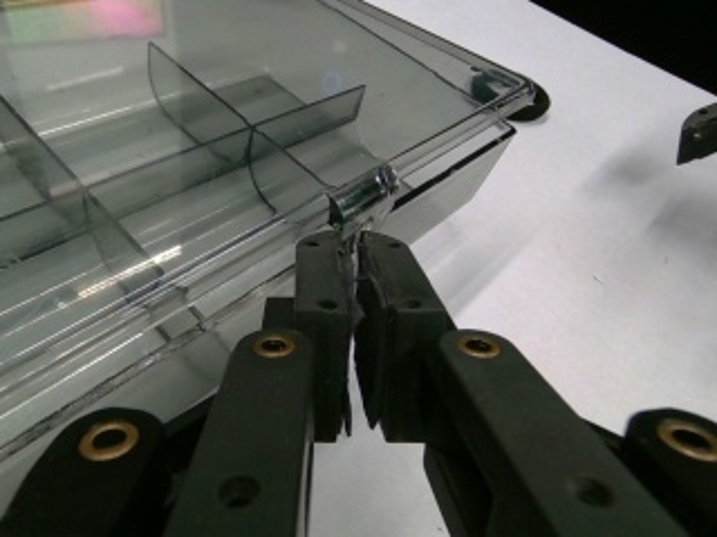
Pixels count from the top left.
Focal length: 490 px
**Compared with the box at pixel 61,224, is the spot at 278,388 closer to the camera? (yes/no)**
yes

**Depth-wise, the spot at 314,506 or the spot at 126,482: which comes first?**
the spot at 126,482

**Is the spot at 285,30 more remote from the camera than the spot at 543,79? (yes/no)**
no

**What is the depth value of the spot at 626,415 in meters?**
0.162 meters

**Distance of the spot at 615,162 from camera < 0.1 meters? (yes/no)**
no

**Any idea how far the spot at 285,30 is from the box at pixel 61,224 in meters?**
0.134 meters

